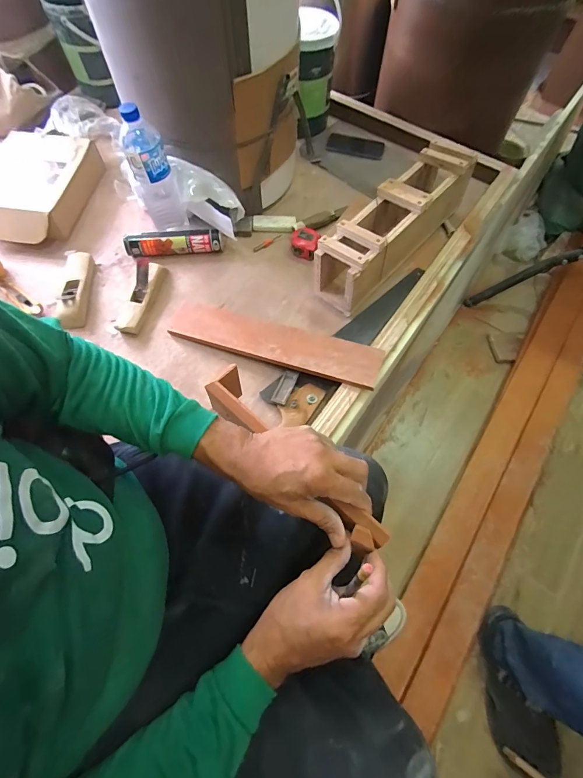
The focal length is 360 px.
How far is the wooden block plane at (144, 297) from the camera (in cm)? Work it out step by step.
Endpoints: (153, 262), (128, 334)
Actual size ≈ 15.8 cm
Apparent size = √((153 − 128)² + (334 − 262)²) = 76 px
Depth = focal length × actual size ÷ apparent size = 360 × 15.8 ÷ 76 = 74.8 cm
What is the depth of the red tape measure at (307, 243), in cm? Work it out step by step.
Endpoints: (305, 226), (305, 260)
Actual size ≈ 7.7 cm
Apparent size = 260 − 226 = 34 px
Depth = focal length × actual size ÷ apparent size = 360 × 7.7 ÷ 34 = 81.5 cm
